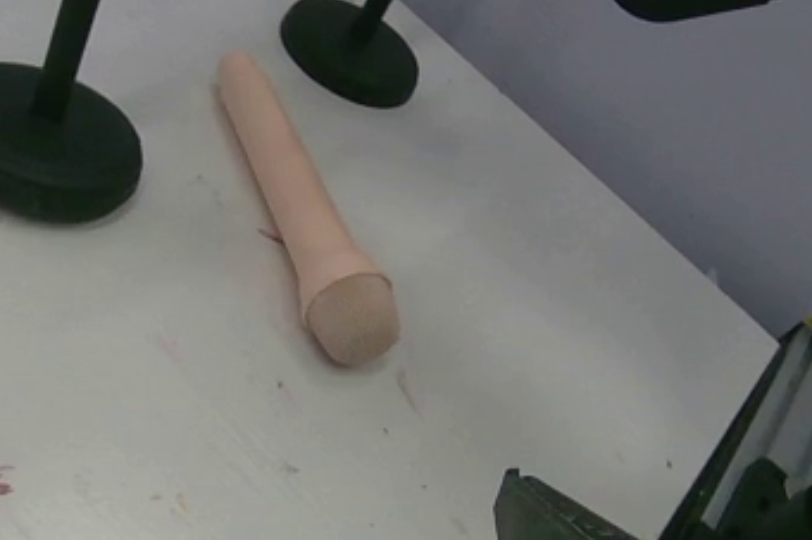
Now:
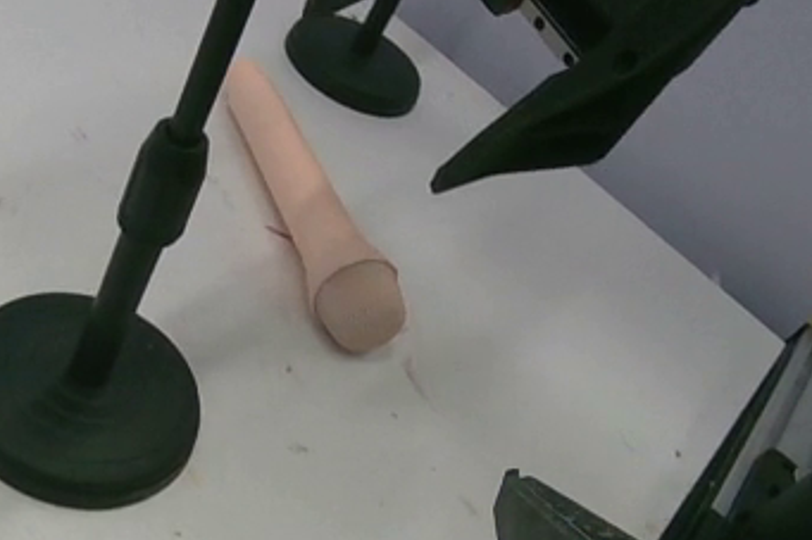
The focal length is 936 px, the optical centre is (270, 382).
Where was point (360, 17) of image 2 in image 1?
[359, 1]
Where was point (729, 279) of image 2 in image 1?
[725, 275]
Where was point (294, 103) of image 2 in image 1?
[287, 95]
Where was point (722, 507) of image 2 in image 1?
[712, 520]
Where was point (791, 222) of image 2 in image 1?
[790, 220]
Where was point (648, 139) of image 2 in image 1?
[649, 131]
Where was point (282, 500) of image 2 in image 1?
[271, 525]
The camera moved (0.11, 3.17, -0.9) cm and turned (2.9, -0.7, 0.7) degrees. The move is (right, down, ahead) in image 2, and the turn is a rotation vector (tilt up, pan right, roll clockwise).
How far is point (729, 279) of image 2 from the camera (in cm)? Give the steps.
Match in image 1: (725, 275)
Lens distortion: small
With the camera's turn undone = (725, 275) rotated by (-2.9, 0.7, -0.7) degrees = (736, 317)
Disparity in y = 317 - 279 = 38 px
Pixels from centre = 317 - 382 = -65 px
Depth = (focal length * move down - pixels from centre * move ahead) / disparity = (936 * 3.17 - (-65) * (-0.9)) / 38 = (2967.12 - 58.5) / 38 = 2908.62 / 38 = 76.5 cm
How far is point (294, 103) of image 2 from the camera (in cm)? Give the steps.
Match in image 1: (287, 95)
Lens distortion: small
With the camera's turn undone = (287, 95) rotated by (-2.9, 0.7, -0.7) degrees = (295, 146)
Disparity in y = 146 - 103 = 43 px
Pixels from centre = 146 - 382 = -236 px
Depth = (focal length * move down - pixels from centre * move ahead) / disparity = (936 * 3.17 - (-236) * (-0.9)) / 43 = (2967.12 - 212.4) / 43 = 2754.72 / 43 = 64.1 cm
